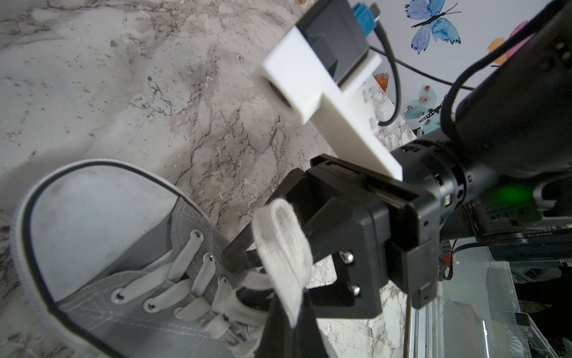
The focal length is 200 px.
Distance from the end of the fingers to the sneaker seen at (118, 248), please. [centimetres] 9.3
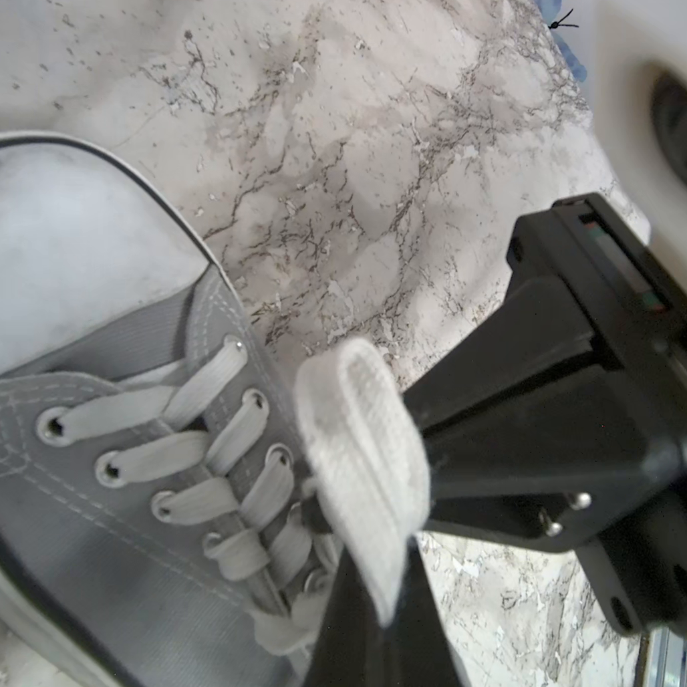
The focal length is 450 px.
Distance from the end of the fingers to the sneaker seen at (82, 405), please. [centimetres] 7.5
